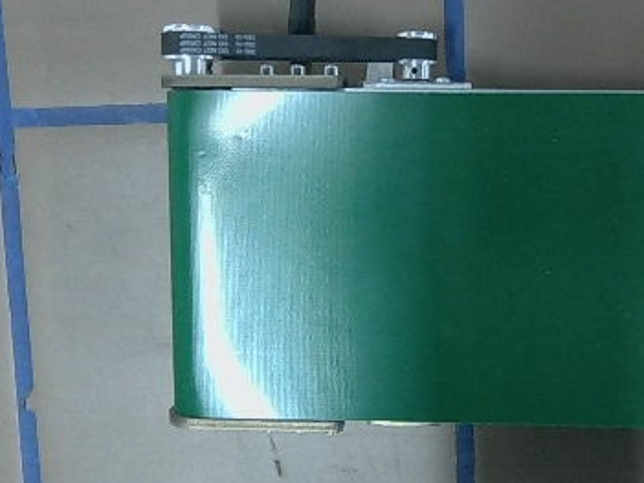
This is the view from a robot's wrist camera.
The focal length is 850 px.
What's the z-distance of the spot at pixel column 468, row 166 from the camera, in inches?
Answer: 14.5 in
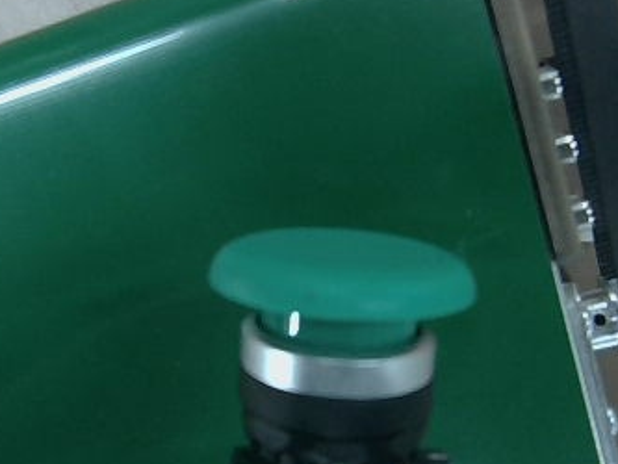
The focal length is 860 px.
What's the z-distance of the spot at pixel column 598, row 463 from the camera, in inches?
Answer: 7.8 in
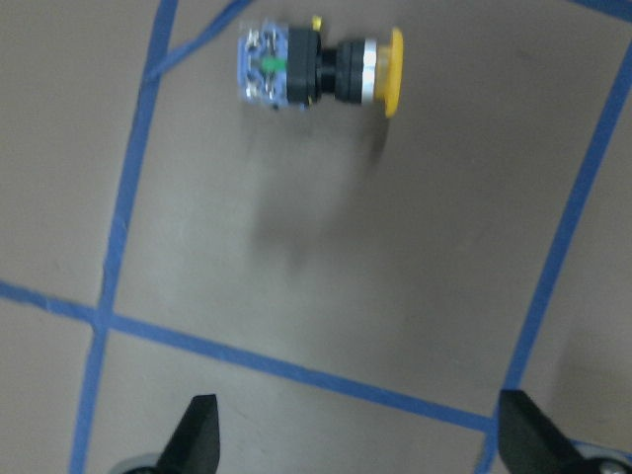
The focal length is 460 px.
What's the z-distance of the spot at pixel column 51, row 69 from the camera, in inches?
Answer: 9.6 in
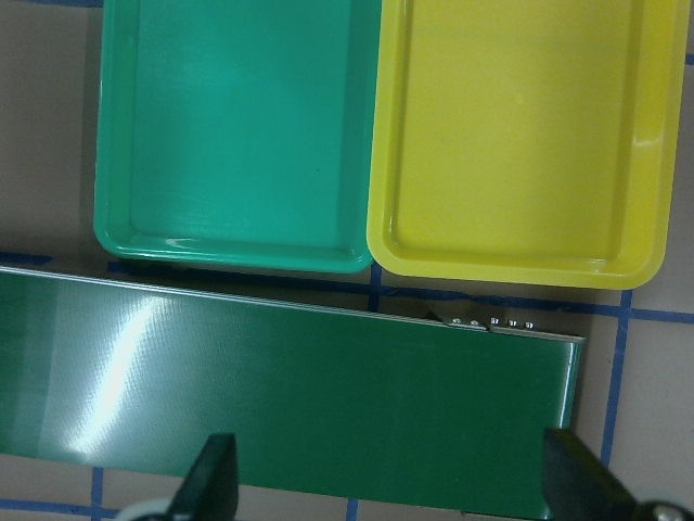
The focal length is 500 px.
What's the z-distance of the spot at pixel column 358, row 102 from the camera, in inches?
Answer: 18.1 in
